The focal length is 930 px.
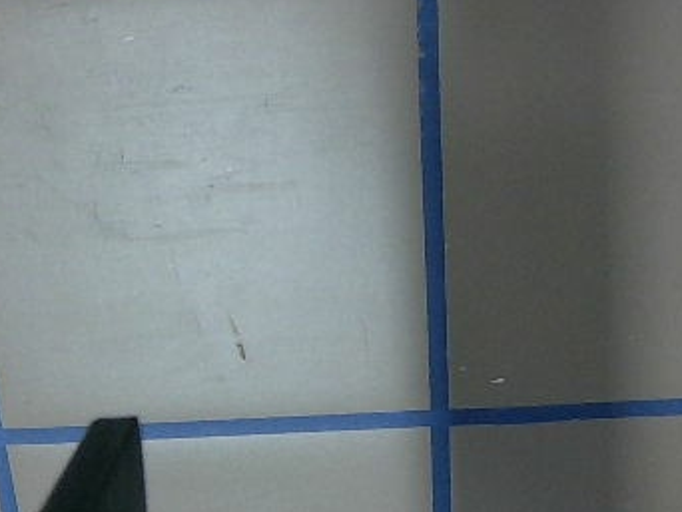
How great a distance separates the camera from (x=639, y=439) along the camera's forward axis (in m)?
0.499

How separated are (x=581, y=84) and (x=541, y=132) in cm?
2.9

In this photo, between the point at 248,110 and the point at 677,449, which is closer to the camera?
the point at 248,110

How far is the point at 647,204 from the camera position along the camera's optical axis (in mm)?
454

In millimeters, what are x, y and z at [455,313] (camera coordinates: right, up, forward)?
(58, -29, 477)

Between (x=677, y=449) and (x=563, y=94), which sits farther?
(x=677, y=449)

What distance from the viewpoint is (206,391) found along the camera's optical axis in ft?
1.628

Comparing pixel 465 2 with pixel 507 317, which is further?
pixel 507 317

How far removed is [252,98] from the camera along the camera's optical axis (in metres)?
0.441

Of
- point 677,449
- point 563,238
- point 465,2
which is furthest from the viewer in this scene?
point 677,449

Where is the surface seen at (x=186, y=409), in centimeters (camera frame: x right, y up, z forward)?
(-8.2, -8.1, 50.1)

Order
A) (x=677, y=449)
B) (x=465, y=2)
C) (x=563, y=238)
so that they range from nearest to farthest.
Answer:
(x=465, y=2) → (x=563, y=238) → (x=677, y=449)

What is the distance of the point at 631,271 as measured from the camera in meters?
0.467

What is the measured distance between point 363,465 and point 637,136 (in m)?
0.223

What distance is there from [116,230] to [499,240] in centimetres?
19.0

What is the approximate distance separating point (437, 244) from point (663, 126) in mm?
122

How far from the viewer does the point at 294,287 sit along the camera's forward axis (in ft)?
1.557

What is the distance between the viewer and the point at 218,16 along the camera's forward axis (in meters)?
0.428

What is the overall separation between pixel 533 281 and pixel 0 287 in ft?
0.885

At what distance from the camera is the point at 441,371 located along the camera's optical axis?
1.603 ft

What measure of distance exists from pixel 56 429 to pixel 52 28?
21.2 centimetres

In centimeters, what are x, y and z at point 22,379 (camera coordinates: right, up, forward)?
(-16.7, -6.5, 49.7)

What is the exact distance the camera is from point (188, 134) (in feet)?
1.470
